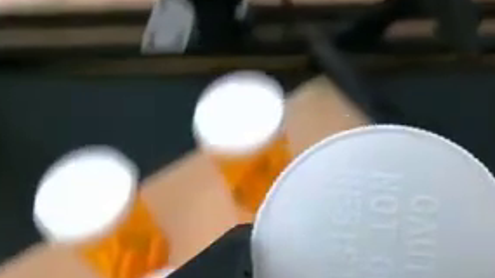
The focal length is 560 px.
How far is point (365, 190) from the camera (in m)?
0.09
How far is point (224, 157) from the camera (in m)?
0.27
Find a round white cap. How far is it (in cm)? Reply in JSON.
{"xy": [238, 113], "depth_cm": 27.6}
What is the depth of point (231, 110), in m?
0.28
